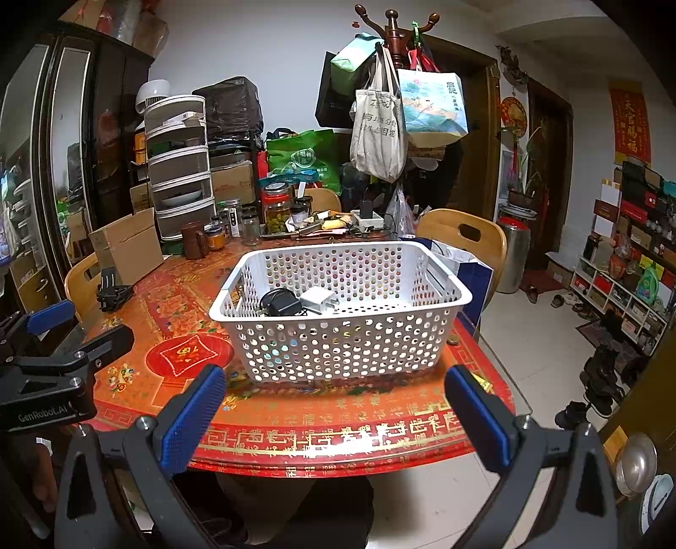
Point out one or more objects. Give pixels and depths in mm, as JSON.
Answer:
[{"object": "black clamp-like holder", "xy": [111, 292], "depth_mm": 496}, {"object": "white perforated basket", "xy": [338, 338], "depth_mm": 280}, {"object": "round red table", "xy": [338, 422], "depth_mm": 284}, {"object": "black power adapter", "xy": [279, 303], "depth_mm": 397}, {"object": "white charger plug", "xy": [319, 299], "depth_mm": 404}]

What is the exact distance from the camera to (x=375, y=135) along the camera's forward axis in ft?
2.994

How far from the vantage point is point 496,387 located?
0.300m

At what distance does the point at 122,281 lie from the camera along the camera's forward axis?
579 millimetres

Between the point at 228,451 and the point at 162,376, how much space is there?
0.623 ft

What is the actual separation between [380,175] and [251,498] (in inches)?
56.06

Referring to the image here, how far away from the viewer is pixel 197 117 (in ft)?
2.140

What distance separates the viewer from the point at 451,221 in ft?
2.737

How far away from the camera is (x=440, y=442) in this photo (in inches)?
9.74

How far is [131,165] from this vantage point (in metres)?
1.010

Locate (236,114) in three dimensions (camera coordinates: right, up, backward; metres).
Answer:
(-0.507, 0.911, -1.038)

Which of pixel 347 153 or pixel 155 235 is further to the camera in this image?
pixel 347 153

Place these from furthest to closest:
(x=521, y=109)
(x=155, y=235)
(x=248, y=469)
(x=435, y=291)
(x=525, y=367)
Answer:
1. (x=521, y=109)
2. (x=525, y=367)
3. (x=155, y=235)
4. (x=435, y=291)
5. (x=248, y=469)

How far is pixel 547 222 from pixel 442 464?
9.345 feet

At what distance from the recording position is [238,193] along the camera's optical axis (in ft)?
3.913

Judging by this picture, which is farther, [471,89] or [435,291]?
[471,89]

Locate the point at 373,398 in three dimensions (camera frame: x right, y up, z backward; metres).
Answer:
(0.050, -0.140, -0.314)

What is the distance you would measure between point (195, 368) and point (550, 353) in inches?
76.91
